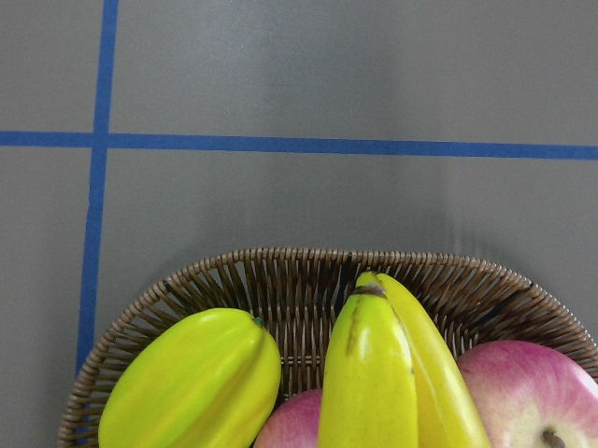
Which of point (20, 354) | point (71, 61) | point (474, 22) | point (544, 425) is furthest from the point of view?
point (474, 22)

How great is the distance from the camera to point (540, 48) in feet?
1.03

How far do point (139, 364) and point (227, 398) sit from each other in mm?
48

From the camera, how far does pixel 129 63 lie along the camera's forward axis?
29.4 centimetres

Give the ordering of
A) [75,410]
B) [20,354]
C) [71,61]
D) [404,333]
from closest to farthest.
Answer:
[404,333] → [75,410] → [20,354] → [71,61]

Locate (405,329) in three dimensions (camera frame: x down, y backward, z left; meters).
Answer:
(0.046, -0.186, -0.046)

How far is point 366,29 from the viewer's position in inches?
12.09

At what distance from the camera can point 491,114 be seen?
30.6 centimetres

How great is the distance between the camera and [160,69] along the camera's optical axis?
29.5 cm

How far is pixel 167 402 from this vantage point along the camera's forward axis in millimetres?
200

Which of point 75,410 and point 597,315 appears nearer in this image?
point 75,410

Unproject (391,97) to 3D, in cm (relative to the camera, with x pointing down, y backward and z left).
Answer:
(-8.8, -30.3, -6.4)

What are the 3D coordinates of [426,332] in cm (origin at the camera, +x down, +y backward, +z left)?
(4.8, -18.7, -5.5)

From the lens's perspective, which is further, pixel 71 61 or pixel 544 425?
pixel 71 61

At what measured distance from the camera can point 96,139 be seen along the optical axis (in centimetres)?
28.7

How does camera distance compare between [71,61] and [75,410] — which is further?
[71,61]

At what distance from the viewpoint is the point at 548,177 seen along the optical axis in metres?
0.30

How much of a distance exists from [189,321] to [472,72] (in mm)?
256

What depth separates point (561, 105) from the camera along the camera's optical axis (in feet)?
1.02

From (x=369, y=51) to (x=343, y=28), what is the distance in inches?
0.99

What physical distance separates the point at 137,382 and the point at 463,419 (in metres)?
0.15

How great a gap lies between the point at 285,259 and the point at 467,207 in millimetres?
139

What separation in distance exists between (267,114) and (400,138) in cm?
9.4
